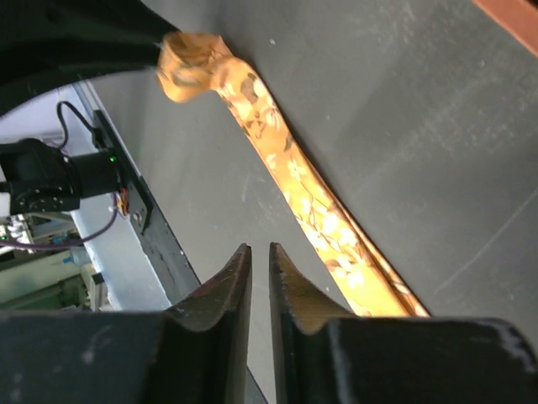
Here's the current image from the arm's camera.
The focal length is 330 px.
how far ahead of the gripper tips is the fabric at pixel (197, 63) along its axis
In inches, please.
5.3 inches
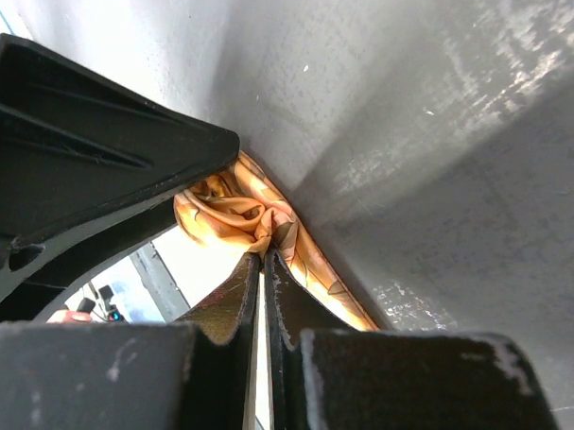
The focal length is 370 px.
how far ahead of the gripper tips is the fabric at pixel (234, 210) along its axis
In inches, please.
0.4 inches
